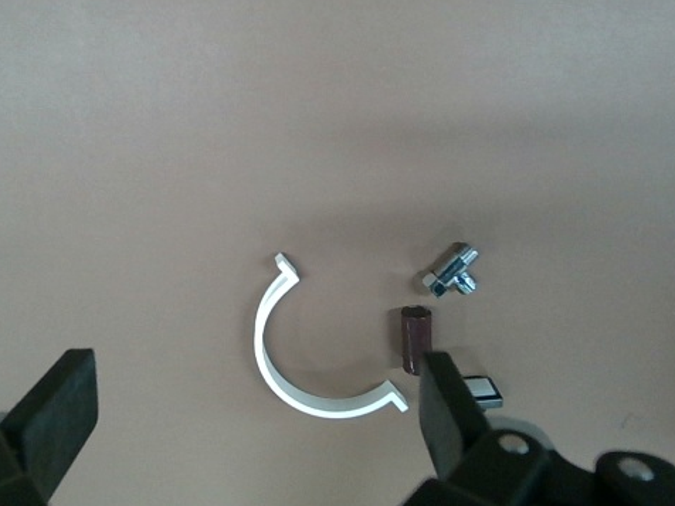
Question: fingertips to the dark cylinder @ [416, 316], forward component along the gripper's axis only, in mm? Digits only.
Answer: 354

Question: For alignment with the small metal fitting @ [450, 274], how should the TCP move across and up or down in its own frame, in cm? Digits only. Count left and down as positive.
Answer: [-16.0, 6.4]

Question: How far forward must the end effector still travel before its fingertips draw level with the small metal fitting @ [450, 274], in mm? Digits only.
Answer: 356

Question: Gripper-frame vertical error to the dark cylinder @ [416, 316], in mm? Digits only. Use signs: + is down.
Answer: 105

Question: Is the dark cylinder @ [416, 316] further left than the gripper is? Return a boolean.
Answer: false

